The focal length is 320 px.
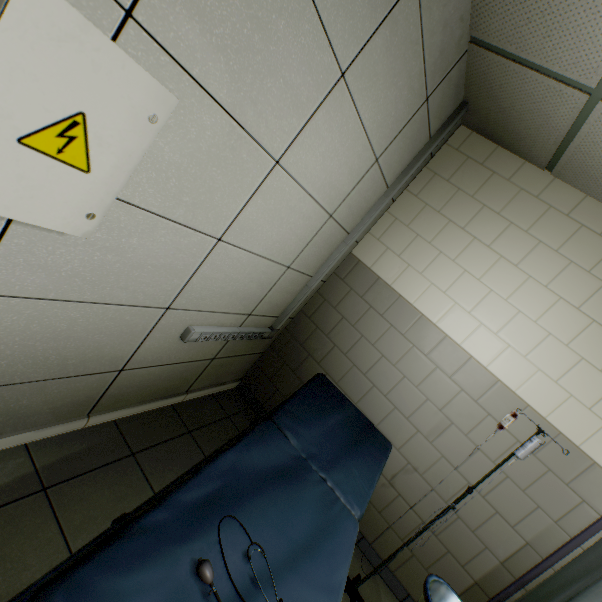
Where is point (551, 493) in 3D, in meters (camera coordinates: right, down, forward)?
(1.79, 1.38, 2.30)

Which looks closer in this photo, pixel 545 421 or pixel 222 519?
pixel 222 519

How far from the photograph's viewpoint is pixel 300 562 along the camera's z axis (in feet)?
4.19

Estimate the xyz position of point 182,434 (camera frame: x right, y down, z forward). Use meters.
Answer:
(-0.90, 1.01, 2.46)

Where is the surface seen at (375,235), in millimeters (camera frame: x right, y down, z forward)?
(697, -616, 2978)

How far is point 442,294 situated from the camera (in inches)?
106

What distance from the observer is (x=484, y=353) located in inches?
100

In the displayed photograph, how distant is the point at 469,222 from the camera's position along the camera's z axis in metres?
2.66

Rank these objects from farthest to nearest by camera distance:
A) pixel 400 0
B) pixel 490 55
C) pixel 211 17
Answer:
pixel 490 55
pixel 400 0
pixel 211 17

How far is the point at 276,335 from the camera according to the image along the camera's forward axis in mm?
3248

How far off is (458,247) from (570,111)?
109 cm

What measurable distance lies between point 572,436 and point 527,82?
2.38m

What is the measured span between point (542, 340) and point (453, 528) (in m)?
1.61

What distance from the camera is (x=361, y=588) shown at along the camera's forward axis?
2.47 metres

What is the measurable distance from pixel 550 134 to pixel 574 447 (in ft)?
7.13

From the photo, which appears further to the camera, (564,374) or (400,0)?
(564,374)

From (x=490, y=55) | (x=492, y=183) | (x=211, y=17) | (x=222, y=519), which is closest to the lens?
(x=211, y=17)

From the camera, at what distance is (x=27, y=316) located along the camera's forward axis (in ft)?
4.05

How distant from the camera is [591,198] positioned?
234cm

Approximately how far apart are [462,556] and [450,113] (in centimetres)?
343

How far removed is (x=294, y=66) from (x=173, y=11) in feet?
1.69

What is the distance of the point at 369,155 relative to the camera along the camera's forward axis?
2091 millimetres

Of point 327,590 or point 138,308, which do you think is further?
point 138,308
